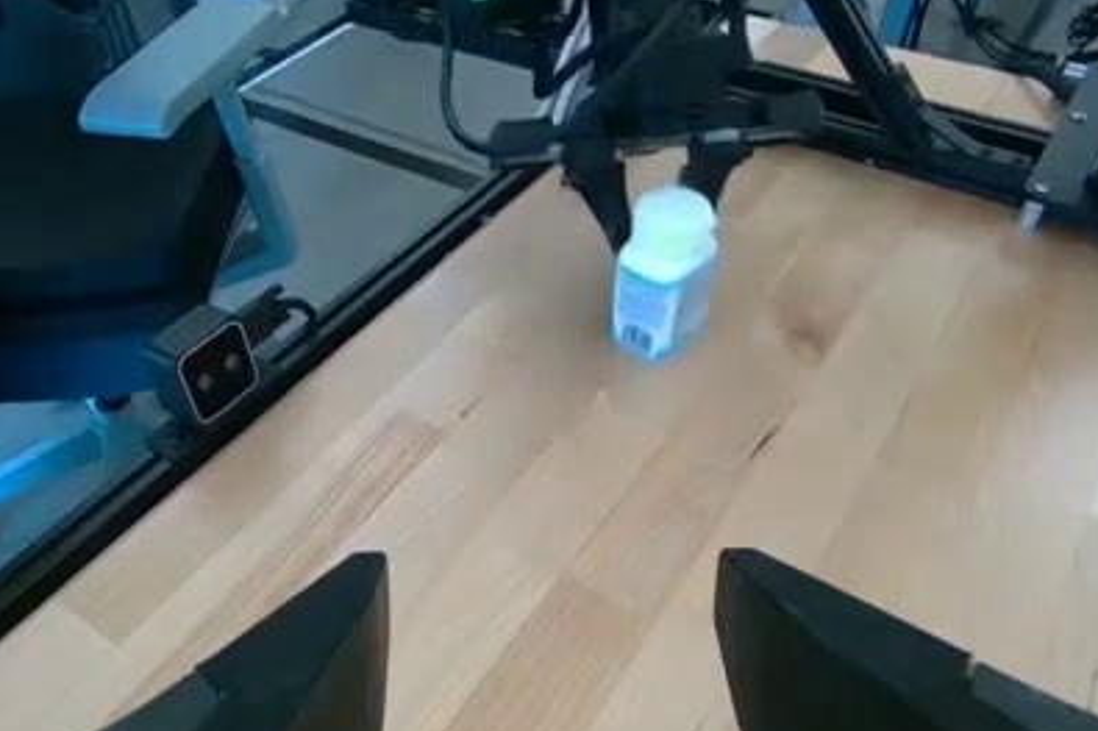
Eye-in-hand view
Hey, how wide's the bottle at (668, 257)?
It measures about 5.4 cm.
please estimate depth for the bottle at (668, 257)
It's about 46.9 cm away.
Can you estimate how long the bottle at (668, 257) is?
Roughly 9.2 cm at its longest.
